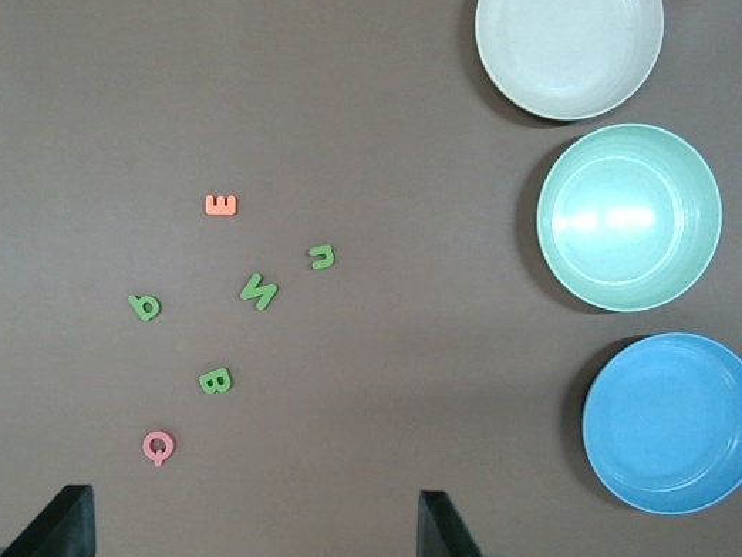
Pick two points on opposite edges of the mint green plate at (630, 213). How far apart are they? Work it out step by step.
True size ≈ 19.6 cm
Opposite edges: (629, 124), (629, 310)
Size in pixels = 310 - 124 = 186 px
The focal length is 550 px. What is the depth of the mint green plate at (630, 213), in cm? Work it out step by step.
Distance = focal length × true size / size in pixels = 550 × 19.6 / 186 = 58.0 cm
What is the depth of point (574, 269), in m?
0.596
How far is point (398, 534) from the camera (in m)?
0.614
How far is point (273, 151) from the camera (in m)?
0.596
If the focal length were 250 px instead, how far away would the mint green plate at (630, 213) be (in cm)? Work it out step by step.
Distance = focal length × true size / size in pixels = 250 × 19.6 / 186 = 26.3 cm
